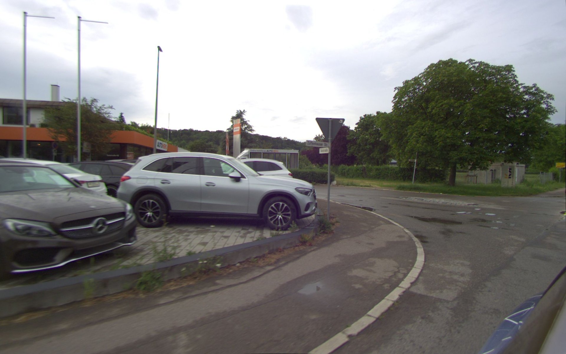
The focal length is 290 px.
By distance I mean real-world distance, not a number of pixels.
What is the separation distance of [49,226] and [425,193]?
19923 millimetres

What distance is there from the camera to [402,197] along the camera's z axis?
15.7 metres

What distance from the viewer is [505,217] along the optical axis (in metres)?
9.90

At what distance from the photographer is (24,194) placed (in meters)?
3.90

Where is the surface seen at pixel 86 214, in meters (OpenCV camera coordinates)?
(-2.48, 0.51, 3.77)

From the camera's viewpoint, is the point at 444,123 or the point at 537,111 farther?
the point at 444,123

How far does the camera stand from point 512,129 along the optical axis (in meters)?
20.6

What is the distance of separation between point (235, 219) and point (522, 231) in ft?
24.8

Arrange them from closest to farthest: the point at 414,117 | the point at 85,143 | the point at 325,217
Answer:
1. the point at 325,217
2. the point at 414,117
3. the point at 85,143

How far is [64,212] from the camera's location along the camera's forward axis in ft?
12.0

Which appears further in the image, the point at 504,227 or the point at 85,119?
the point at 85,119

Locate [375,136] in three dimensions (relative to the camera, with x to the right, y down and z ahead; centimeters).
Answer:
(1591, -594, 4855)

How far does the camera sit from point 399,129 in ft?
82.7

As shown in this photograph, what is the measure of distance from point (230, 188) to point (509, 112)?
80.7ft

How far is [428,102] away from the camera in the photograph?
80.3 feet

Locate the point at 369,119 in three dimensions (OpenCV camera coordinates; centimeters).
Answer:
(1567, -905, 5078)

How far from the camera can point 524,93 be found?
19.1m

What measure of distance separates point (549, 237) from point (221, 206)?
778 centimetres

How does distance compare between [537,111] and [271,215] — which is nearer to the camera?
[271,215]

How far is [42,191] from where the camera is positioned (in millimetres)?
4151

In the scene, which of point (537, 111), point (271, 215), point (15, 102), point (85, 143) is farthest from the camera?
point (15, 102)

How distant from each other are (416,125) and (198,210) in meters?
21.4

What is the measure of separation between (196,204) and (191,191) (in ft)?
0.98
